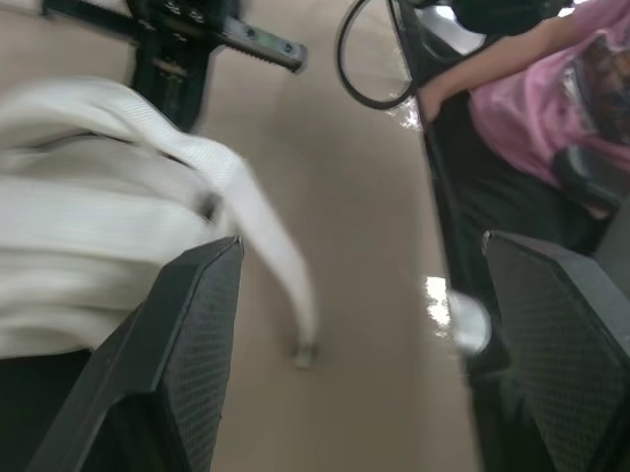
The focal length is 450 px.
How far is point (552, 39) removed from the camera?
83.6 cm

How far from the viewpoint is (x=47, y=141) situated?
14.4 cm

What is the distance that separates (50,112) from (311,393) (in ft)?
0.445

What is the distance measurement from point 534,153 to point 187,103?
767mm

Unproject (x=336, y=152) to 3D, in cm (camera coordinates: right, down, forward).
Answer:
(1.4, -5.6, 30.1)

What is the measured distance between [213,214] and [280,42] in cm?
10.9

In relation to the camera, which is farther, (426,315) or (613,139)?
(613,139)

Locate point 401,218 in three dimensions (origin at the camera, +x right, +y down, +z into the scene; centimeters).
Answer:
(5.3, -1.1, 27.5)

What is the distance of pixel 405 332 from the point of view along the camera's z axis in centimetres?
21.8

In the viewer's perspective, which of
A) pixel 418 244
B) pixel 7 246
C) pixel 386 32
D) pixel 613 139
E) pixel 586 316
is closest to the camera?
pixel 586 316

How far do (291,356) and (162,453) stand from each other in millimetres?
131

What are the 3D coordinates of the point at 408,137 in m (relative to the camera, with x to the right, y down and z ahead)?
(0.071, -0.075, 0.338)

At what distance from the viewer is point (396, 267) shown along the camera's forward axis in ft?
0.802

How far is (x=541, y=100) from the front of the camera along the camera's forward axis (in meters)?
0.816

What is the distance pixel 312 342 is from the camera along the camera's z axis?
7.75 inches

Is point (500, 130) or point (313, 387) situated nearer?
point (313, 387)

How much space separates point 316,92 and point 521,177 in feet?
1.968

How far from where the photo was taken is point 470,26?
0.292m

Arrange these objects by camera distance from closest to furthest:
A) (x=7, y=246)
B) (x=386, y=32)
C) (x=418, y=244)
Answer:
(x=7, y=246), (x=418, y=244), (x=386, y=32)

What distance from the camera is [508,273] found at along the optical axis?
92mm

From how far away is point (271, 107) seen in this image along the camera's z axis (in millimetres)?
311

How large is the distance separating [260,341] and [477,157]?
758 mm

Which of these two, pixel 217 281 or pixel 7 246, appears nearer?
pixel 217 281
